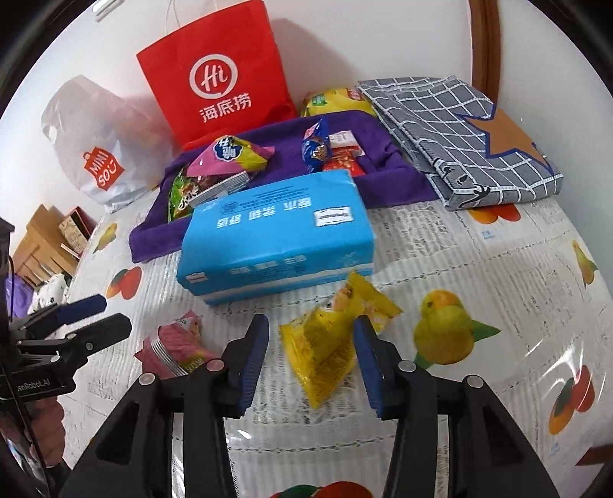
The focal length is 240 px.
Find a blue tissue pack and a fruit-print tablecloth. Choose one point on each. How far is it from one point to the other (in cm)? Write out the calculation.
Blue tissue pack: pixel (276, 230), depth ≈ 16.6 cm
Fruit-print tablecloth: pixel (479, 268), depth ≈ 17.9 cm
Difference in the image plane ≈ 18.3 cm
Depth difference = 17.9 − 16.6 = 1.3 cm
Total distance = √(difference in the image plane² + depth difference²) = √(18.3² + 1.3²) = 18.3 cm
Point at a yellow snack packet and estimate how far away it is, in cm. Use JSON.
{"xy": [326, 345], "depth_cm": 13.8}
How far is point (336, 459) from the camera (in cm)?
11.7
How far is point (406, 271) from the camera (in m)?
0.19
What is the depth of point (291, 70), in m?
0.37
